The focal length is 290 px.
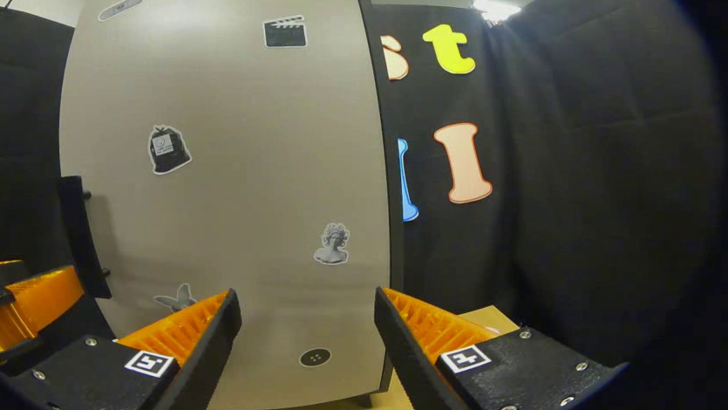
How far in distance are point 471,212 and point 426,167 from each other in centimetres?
23.1

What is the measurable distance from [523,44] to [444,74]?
1.317 ft

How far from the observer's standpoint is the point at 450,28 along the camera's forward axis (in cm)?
95.4

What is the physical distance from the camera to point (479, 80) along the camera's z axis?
93.1cm

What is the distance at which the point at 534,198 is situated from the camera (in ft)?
2.784

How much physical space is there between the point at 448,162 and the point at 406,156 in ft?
0.484

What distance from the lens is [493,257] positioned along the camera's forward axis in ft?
2.949

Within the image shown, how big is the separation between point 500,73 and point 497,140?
0.338 meters

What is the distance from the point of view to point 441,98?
0.923 metres

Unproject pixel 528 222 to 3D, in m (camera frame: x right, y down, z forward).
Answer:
(0.592, 0.088, 0.866)

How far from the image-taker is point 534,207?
2.788 ft

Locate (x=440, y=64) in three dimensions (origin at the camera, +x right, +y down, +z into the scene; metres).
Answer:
(0.331, -0.596, 0.937)

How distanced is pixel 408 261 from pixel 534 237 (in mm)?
465

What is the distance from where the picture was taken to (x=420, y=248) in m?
0.888

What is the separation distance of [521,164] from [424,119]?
0.409 metres

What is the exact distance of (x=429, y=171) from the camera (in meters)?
0.899

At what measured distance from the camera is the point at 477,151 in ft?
2.974

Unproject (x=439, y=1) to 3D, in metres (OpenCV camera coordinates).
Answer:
(0.444, -1.061, 0.965)
